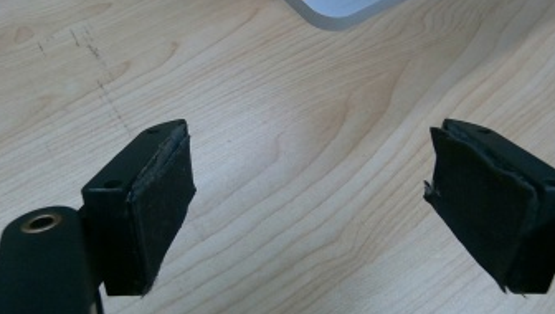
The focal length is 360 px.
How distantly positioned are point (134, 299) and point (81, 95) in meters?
0.124

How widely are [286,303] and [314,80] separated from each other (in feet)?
0.442

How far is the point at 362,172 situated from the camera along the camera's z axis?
201 mm

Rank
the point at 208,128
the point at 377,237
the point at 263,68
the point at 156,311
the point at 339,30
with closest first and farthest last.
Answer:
the point at 156,311, the point at 377,237, the point at 208,128, the point at 263,68, the point at 339,30

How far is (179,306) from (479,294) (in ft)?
0.472

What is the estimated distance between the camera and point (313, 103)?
8.71 inches

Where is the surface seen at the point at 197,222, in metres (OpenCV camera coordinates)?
(-0.040, 0.033, 0.183)

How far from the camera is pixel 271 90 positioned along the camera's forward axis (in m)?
0.225

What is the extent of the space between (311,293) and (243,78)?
0.437ft

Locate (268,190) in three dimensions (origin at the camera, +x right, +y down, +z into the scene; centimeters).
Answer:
(-0.5, 1.8, 19.3)

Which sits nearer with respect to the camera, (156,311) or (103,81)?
(156,311)

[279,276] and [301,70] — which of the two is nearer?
[279,276]

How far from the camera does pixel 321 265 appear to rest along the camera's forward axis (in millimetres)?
176

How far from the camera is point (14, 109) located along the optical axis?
0.683 ft

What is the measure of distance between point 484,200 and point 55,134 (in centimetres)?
21.1

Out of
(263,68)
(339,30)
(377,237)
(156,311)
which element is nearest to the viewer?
(156,311)

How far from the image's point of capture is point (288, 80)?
0.229m

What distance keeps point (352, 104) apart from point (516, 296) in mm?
134

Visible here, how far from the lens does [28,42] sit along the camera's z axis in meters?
0.232

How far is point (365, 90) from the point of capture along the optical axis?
0.229m

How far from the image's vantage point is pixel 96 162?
0.195 metres

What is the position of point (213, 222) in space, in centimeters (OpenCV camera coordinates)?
(-3.2, 3.3, 18.3)
